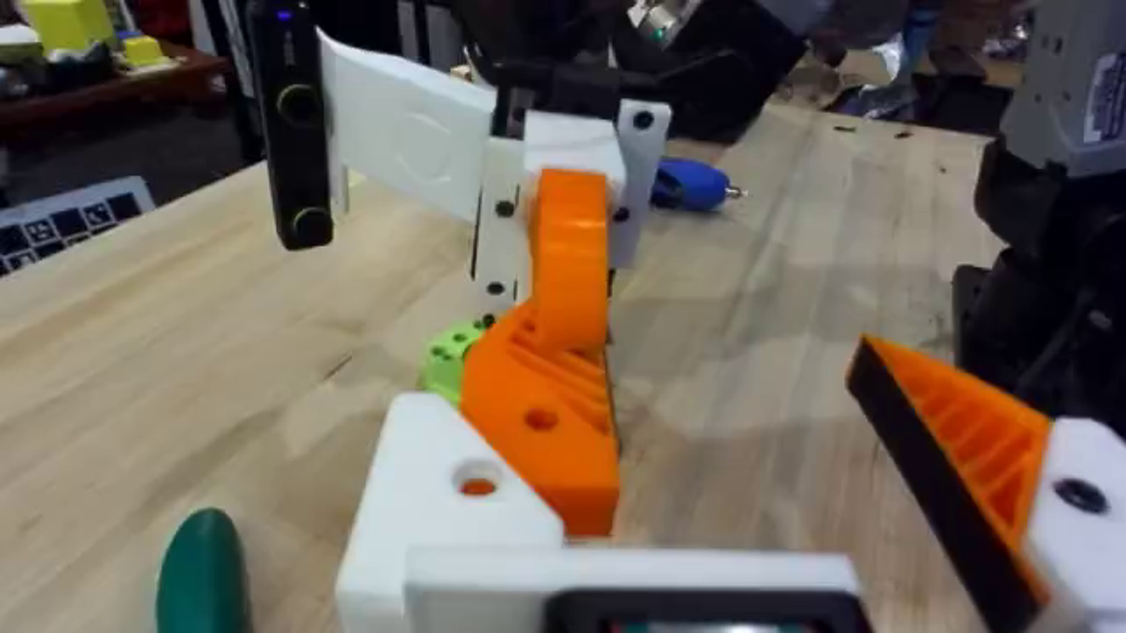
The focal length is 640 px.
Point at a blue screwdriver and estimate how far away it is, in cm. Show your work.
Pixel: (694, 187)
Edge pixels: (696, 212), (703, 165)
Size in the image = √((703 - 696)² + (212 - 165)²) = 48 px
Real size ≈ 4.5 cm
Depth = focal length · real size / size in the image = 640 · 4.5 / 48 = 60.0 cm
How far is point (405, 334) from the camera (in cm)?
46.8
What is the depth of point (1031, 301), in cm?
40.3
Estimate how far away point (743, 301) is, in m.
0.51
